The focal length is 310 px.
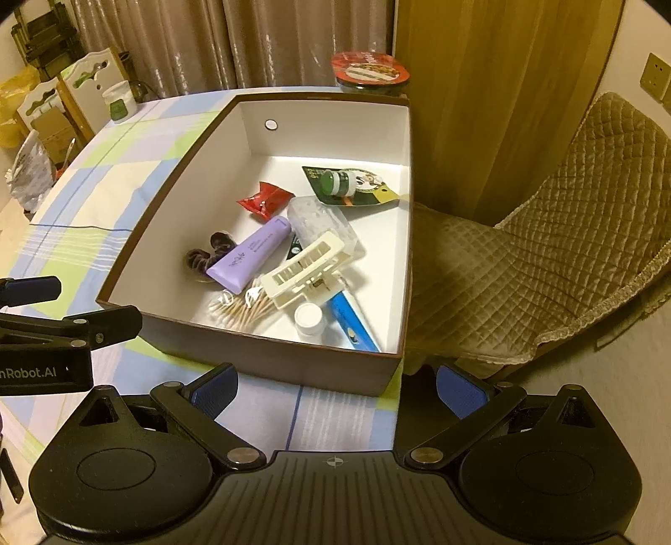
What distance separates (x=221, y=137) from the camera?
1.168 ft

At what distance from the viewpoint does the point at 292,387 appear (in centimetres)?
28.3

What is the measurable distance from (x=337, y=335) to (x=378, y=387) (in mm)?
82

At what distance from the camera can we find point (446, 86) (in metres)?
0.567

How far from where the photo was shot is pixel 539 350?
1.835 ft

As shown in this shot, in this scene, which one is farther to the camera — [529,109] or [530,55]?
[529,109]

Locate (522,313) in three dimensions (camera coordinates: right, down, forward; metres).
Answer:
(0.451, 0.057, 0.653)

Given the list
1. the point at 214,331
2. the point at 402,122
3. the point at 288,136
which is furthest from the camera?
the point at 288,136

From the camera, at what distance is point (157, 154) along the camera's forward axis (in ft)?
1.637

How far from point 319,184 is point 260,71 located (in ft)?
4.756

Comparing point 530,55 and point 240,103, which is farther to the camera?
point 530,55

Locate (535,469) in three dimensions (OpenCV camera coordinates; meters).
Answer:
(0.038, 0.034, 0.043)

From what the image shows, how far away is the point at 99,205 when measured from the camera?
0.442 m

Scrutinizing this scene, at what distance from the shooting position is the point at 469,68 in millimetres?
512

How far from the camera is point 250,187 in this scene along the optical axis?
424 mm

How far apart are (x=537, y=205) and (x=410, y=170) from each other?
0.591 metres

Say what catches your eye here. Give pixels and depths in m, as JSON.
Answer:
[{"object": "lilac tube", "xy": [251, 253], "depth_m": 0.324}]

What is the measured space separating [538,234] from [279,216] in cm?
63.7
